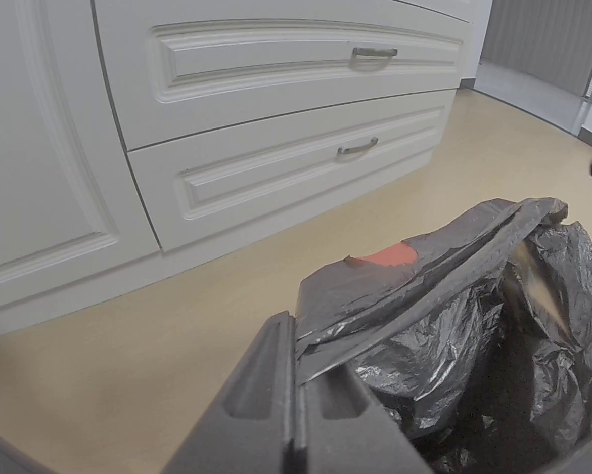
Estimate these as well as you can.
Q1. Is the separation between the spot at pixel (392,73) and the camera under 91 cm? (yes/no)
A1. Yes.

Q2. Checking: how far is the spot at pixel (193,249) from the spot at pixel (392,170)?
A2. Approx. 52.2 cm.

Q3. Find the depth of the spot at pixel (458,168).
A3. Approx. 78.2 cm.

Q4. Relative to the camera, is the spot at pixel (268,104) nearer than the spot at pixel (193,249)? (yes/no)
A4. Yes.

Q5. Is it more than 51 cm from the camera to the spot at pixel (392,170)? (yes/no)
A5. Yes.

